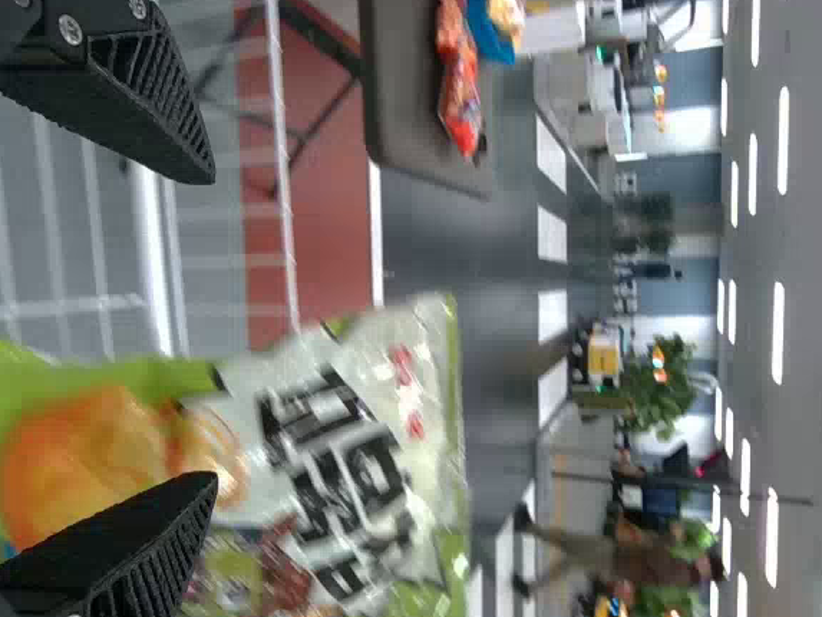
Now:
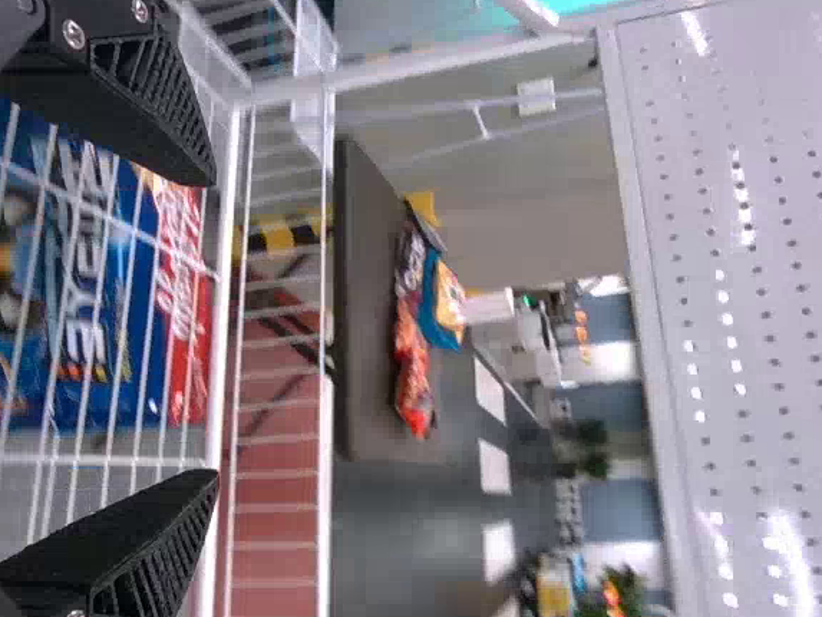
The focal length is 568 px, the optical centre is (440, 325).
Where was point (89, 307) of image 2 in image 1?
out of view
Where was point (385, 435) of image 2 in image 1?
[427, 148]
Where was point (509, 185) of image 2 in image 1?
out of view
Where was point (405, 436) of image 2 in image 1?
[450, 154]
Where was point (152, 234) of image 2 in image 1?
out of view
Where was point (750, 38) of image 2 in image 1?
out of view
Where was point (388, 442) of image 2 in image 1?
[430, 157]
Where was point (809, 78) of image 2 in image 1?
out of view
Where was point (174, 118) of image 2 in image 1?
on the gripper
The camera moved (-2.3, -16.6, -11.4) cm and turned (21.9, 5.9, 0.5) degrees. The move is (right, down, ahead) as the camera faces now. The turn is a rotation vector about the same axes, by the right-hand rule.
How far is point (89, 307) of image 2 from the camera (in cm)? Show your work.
Same point in image 1: out of view, so can't triangulate
Depth ~ 42.5 cm
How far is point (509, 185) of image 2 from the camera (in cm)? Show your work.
Same point in image 1: out of view, so can't triangulate
Depth ~ 175.4 cm
